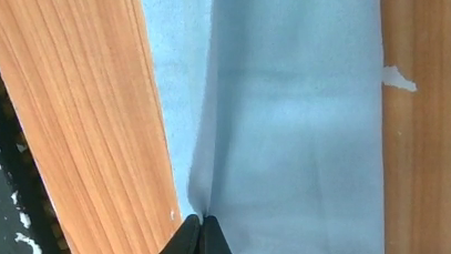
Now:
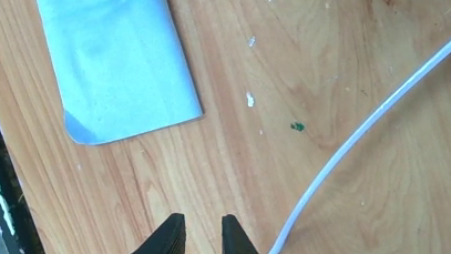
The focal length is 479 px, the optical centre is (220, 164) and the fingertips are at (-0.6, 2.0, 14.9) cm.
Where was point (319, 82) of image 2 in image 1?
out of view
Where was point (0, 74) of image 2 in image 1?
[57, 138]
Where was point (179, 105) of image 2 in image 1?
[351, 249]
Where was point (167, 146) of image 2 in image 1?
out of view
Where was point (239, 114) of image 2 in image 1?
out of view
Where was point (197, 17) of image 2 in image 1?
[423, 135]
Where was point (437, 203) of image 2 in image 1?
out of view
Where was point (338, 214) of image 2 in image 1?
out of view
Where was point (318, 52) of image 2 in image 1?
out of view
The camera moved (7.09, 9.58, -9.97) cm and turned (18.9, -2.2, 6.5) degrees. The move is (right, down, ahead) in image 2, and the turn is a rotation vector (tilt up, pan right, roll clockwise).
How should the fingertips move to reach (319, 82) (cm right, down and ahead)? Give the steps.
Match in image 1: out of view, so can't triangulate
Depth ≈ 21.4 cm
Right of the camera = (x - centre x) * depth / focal length = (319 - 220) * 21.4 / 479 = 4.4 cm
Down from the camera = (y - centre y) * depth / focal length = (82 - 164) * 21.4 / 479 = -3.7 cm
Offset = (right, down, depth) - fingertips = (4.4, -3.7, 21.4) - (-0.6, 2.0, 14.9) = (5.0, -5.7, 6.5) cm
If I closed now, would that point be between the fingertips? no
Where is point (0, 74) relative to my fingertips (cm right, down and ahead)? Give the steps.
Match in image 1: (57, 138)
Lens distortion: small
With the camera's turn undone = (57, 138) rotated by (-18.9, 2.2, -6.5) degrees = (78, 317)
Parallax in y = 317 - 74 = 243 px
Pixels from centre = 317 - 164 = 153 px
Depth = (focal length * move down - pixels from centre * move ahead) / parallax = (479 * 9.58 - 153 * (-9.97)) / 243 = (4588.82 - (-1525.41)) / 243 = 6114.23 / 243 = 25.2 cm
Right of the camera = (x - centre x) * depth / focal length = (0 - 220) * 25.2 / 479 = -11.6 cm
Down from the camera = (y - centre y) * depth / focal length = (74 - 164) * 25.2 / 479 = -4.7 cm
Offset = (right, down, depth) - fingertips = (-11.6, -4.7, 25.2) - (-0.6, 2.0, 14.9) = (-11.0, -6.7, 10.3) cm
If I closed now, would that point be between the fingertips? no
